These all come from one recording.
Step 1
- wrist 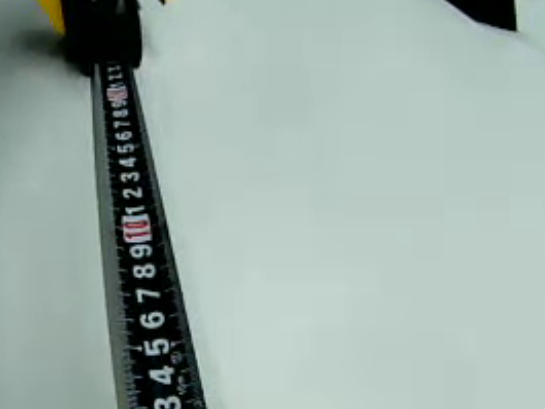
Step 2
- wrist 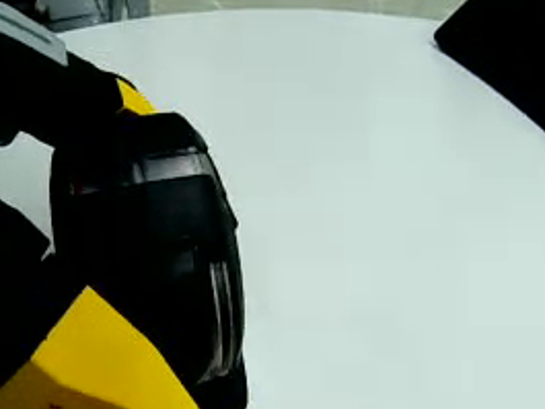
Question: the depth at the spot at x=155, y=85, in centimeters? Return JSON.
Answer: {"answer_cm": 31.8}

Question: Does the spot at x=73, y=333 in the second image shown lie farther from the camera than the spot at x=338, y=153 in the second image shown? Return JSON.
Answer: {"answer": false}

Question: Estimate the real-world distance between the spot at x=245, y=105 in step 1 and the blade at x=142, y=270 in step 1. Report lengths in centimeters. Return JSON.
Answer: {"answer_cm": 12.1}

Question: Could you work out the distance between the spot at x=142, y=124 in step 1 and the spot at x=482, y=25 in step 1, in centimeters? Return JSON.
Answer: {"answer_cm": 37.7}

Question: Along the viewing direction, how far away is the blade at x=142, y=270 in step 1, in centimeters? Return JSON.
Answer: {"answer_cm": 15.5}

